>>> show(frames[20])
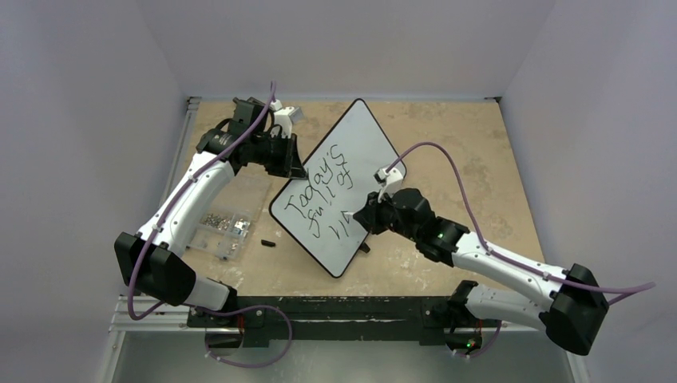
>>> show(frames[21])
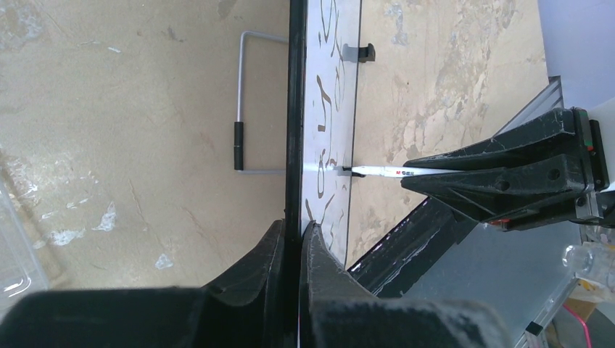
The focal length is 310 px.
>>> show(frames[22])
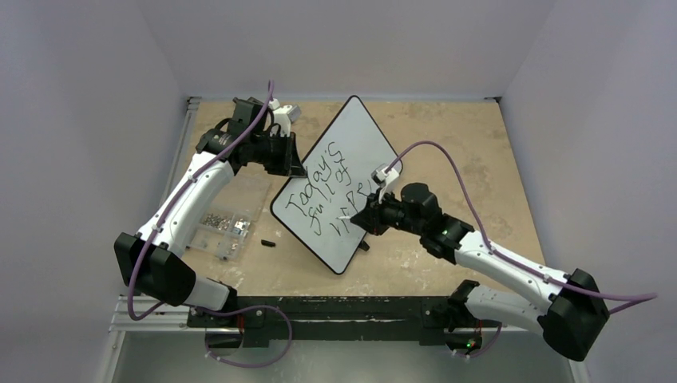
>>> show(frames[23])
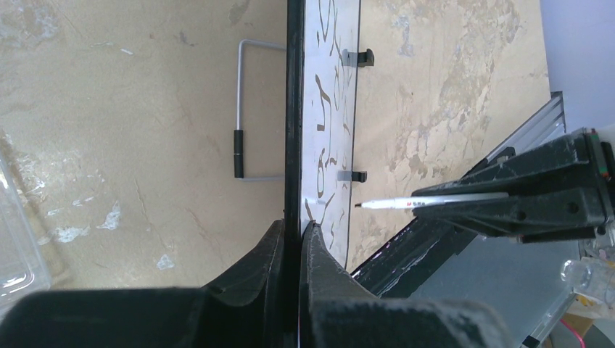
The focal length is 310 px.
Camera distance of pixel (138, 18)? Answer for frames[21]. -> I'd estimate 0.285 meters.
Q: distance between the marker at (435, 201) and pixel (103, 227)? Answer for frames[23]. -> My estimate is 0.312 meters.
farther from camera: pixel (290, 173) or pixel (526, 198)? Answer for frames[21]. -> Pixel (526, 198) is further away.
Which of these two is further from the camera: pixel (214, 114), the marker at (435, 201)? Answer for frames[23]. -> Pixel (214, 114) is the farther one.
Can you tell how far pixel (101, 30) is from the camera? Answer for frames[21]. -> 0.274 meters or so.
